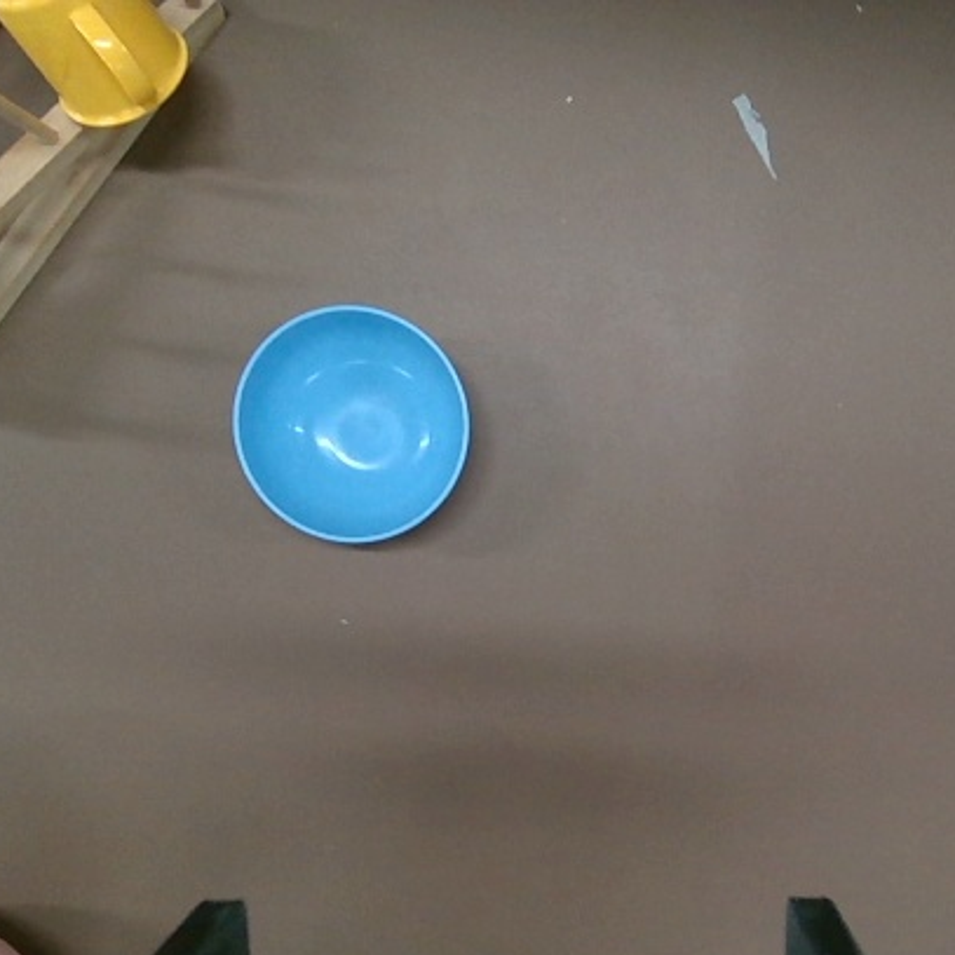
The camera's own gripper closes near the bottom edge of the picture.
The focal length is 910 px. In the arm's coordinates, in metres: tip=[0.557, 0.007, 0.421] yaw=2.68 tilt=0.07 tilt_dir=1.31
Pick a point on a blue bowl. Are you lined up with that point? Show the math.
Blue bowl: at (348, 416)
Where the gripper would land: (552, 569)
Gap right in the image ≈ -0.122 m
Gap up in the image ≈ 0.099 m
Image right, in the arm's axes = (cos(yaw), sin(yaw)) = (cos(2.68), sin(2.68)) = (-0.895, 0.445)
Image up, in the arm's axes = (-sin(yaw), cos(yaw)) = (-0.445, -0.895)
Move = gap right * image right + gap up * image up = -0.122 * (-0.895, 0.445) + 0.099 * (-0.445, -0.895) = (0.065, -0.143) m
Target = tip + move = (0.557, 0.007) + (0.065, -0.143) = (0.622, -0.136) m
Distance to move = sqrt(0.065^2 + (-0.143)^2) = 0.157 m
Lined up (within 0.02 m)? 0.157 >= 0.02, so no
